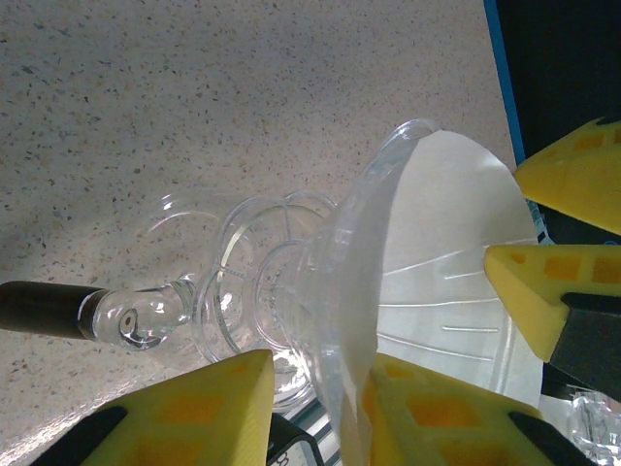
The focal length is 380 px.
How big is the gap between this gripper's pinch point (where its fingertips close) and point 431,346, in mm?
75

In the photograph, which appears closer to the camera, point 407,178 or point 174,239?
point 407,178

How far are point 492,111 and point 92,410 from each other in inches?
22.85

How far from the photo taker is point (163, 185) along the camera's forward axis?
24.6cm

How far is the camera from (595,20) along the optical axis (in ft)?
1.671

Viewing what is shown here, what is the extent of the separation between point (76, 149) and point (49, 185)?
0.026m

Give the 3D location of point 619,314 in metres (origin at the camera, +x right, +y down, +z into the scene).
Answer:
(0.082, 0.022, 0.099)

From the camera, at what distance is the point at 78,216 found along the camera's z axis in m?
0.215

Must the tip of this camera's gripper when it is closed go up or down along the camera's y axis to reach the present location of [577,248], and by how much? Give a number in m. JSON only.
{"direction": "up", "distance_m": 0.029}

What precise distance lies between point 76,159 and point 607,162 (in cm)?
25.9

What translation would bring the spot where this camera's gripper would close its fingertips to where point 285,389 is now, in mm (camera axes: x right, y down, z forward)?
(-21, 89, 203)

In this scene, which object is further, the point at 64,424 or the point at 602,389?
the point at 64,424

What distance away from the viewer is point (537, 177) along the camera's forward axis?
0.524 ft

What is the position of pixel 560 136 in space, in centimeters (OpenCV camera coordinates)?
(39.0, -15.0, 58.3)

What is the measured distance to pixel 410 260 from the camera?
153 millimetres

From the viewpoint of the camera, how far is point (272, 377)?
9.0cm

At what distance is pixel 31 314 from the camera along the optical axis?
148 millimetres

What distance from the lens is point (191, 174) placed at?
0.258 metres

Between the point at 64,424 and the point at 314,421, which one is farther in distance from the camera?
the point at 314,421

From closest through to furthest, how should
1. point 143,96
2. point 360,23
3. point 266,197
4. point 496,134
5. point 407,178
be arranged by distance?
point 407,178
point 143,96
point 266,197
point 360,23
point 496,134

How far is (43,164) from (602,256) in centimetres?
25.7

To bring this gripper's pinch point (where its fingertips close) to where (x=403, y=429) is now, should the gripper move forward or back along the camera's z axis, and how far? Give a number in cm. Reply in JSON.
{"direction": "back", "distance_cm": 3.5}

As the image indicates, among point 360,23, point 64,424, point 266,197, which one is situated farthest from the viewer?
point 360,23

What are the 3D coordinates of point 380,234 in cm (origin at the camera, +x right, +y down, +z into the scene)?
(1.6, 0.0, 8.5)

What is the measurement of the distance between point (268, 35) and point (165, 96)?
0.107 meters

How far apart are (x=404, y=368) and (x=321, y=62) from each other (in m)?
0.316

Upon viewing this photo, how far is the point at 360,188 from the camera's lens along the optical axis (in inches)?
3.59
